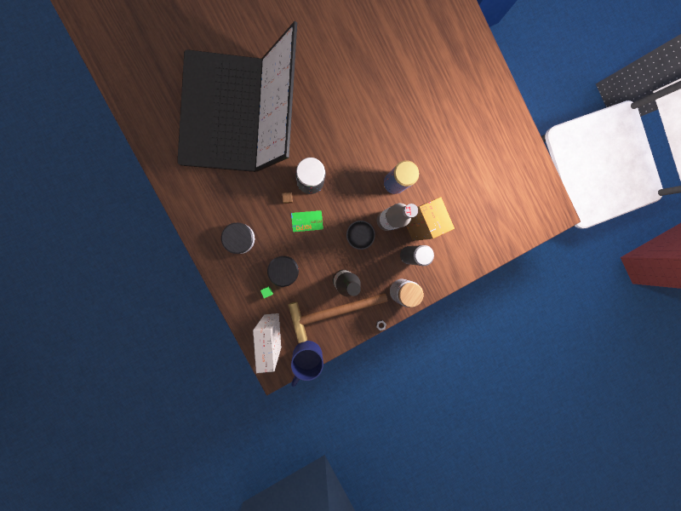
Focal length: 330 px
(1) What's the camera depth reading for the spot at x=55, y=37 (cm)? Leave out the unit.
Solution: 157.1
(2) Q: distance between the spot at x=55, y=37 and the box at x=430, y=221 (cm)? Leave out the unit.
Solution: 200.5
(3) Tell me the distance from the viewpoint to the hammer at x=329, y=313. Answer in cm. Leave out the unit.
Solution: 91.6
